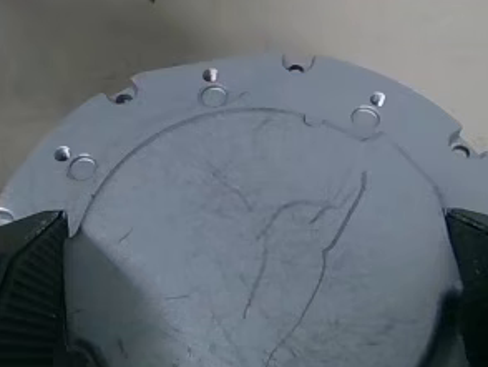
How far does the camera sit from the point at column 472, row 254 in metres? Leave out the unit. 0.093
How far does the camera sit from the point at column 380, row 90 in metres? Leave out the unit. 0.116
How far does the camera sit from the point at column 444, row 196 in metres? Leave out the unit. 0.104
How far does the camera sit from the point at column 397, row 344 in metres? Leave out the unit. 0.091
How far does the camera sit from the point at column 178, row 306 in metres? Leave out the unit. 0.092
